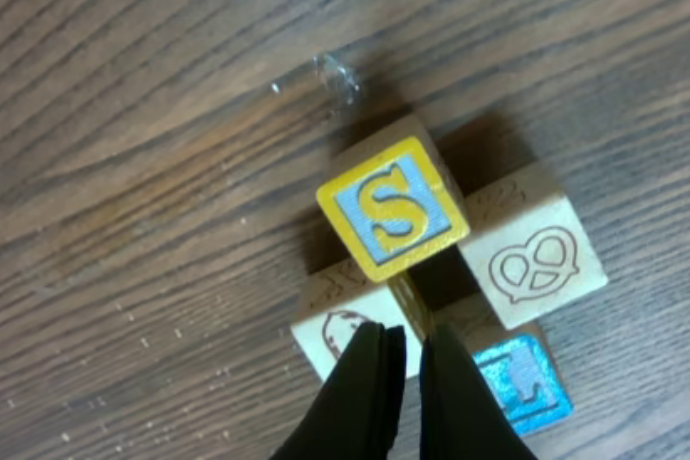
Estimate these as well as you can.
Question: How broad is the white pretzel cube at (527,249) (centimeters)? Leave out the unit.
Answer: 3.0

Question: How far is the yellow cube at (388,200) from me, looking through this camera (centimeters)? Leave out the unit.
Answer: 13.7

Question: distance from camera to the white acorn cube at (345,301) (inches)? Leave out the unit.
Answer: 5.7

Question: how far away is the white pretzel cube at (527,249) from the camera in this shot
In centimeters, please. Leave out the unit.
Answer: 13.8

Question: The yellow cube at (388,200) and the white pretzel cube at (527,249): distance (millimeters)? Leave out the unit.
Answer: 37

